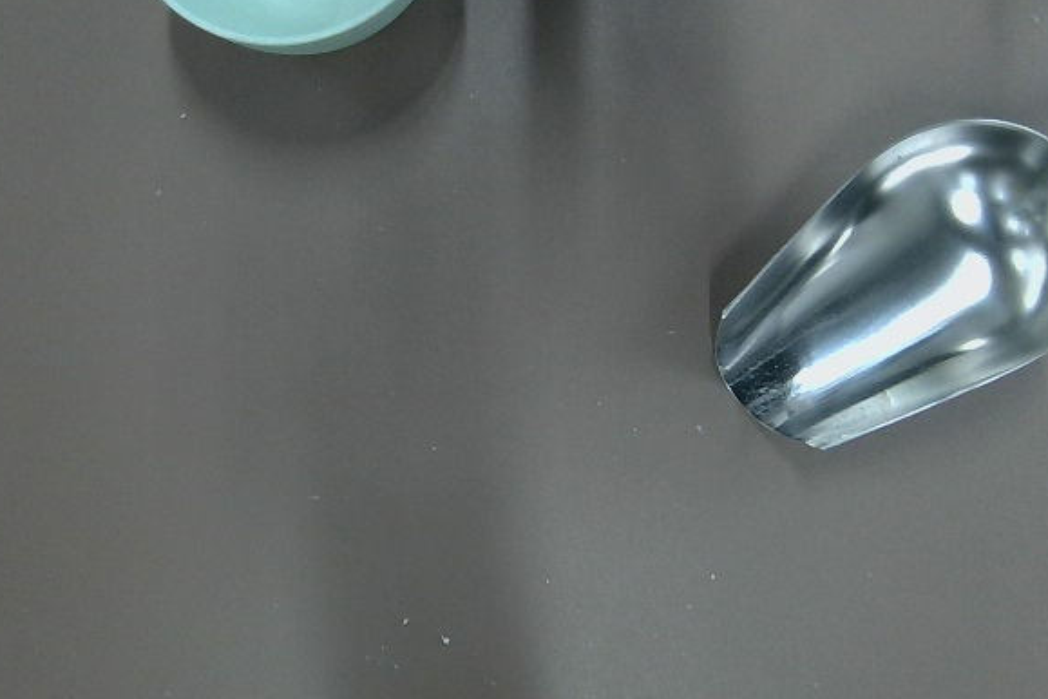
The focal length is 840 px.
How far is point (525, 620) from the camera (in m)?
0.362
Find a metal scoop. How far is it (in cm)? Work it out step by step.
Position in the image: (927, 283)
Edges: (853, 177), (960, 391)
Apparent size = sqrt((960 - 853)^2 + (391 - 177)^2) = 239 px
Physical size: about 9.4 cm
Depth = focal length * physical size / apparent size = 840 * 9.4 / 239 = 33.0 cm
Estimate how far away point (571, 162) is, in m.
0.368
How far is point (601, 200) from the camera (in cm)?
36.6
